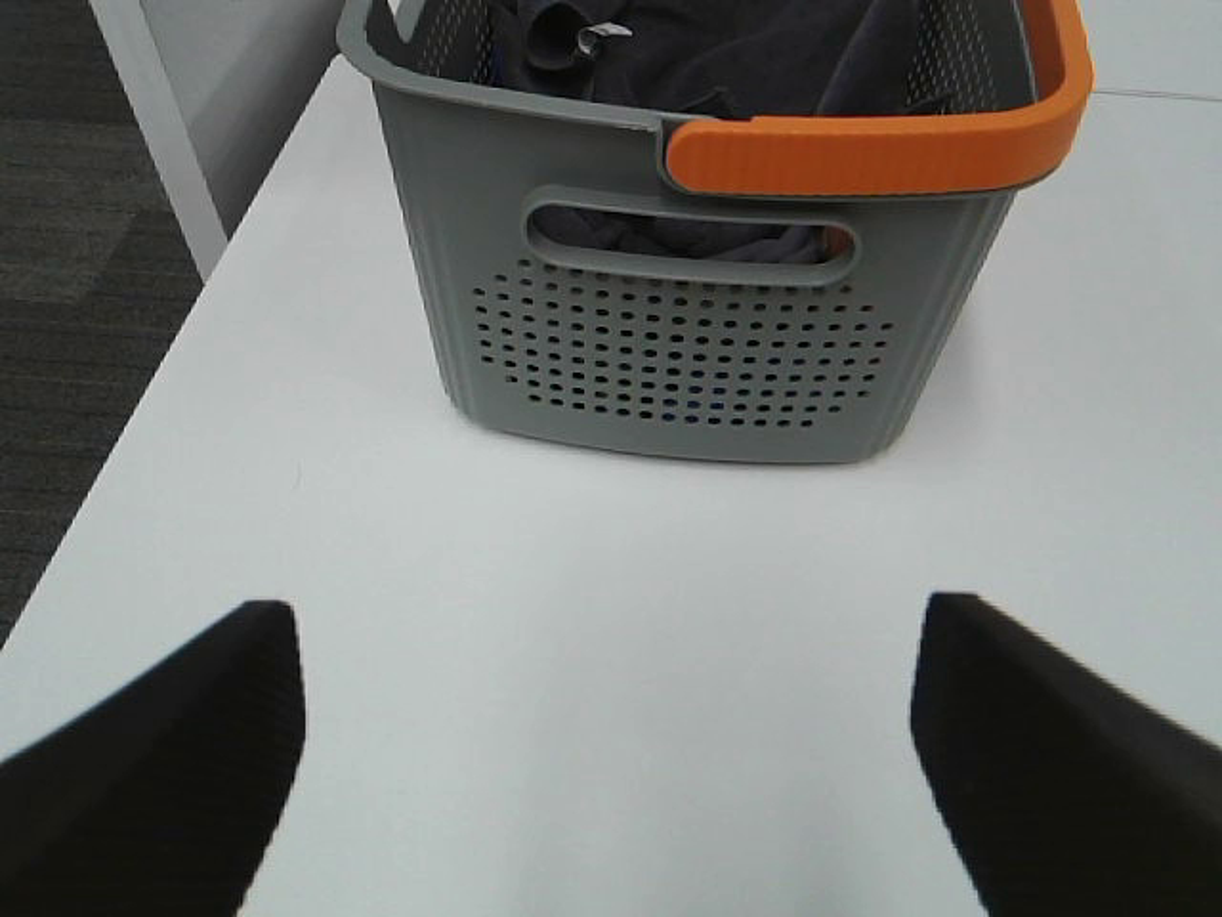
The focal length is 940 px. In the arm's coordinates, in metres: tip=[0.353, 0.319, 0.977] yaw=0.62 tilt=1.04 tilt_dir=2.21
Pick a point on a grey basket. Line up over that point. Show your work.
Grey basket: pixel (669, 363)
Spot straight below the gripper: below the picture
Error right in the picture ≈ 0.026 m
Error up in the picture ≈ 0.211 m
Picture right, in the arm's axes = (cos(yaw), sin(yaw)) = (cos(0.62), sin(0.62)) = (0.814, 0.581)
Picture up, in the arm's axes = (-sin(yaw), cos(yaw)) = (-0.581, 0.814)
Move = error right × picture right + error up × picture up = 0.026 × (0.814, 0.581) + 0.211 × (-0.581, 0.814) = (-0.101, 0.187) m
Target = tip + move = (0.353, 0.319) + (-0.101, 0.187) = (0.252, 0.506) m
Distance to move = √((-0.101)² + 0.187²) = 0.213 m
Lined up to begin with (within 0.02 m)? 0.213 ≥ 0.02, so no
